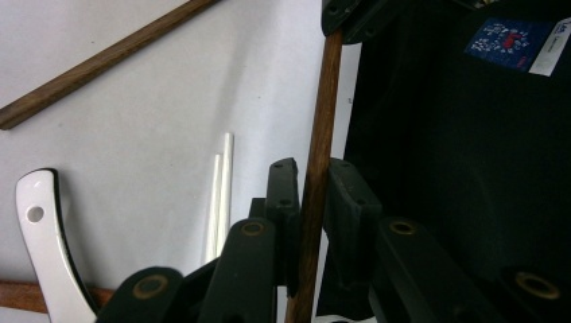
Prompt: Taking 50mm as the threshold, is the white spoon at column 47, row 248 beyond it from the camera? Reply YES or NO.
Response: YES

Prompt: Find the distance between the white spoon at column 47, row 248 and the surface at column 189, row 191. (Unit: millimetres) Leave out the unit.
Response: 61

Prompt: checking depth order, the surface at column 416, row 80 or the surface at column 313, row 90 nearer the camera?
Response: surface at column 313, row 90

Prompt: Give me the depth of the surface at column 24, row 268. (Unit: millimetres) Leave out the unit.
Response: 128

